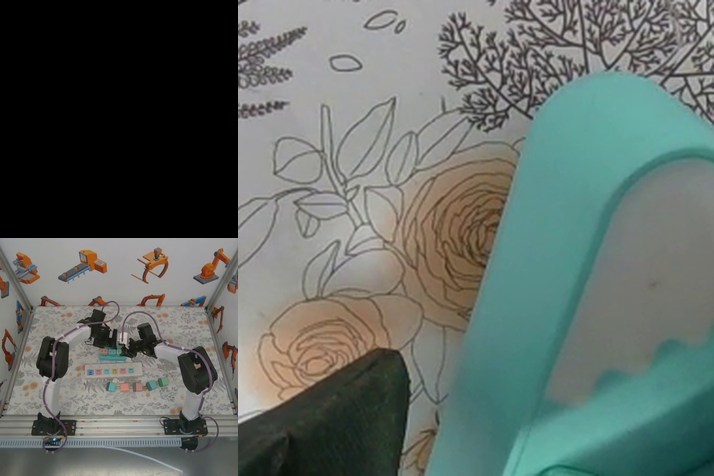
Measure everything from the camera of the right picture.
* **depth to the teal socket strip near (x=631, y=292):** 0.118 metres.
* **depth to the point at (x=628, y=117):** 0.122 metres.
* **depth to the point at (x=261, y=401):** 0.164 metres.
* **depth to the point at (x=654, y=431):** 0.135 metres.
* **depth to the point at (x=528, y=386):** 0.126 metres.
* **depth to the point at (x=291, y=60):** 0.140 metres.
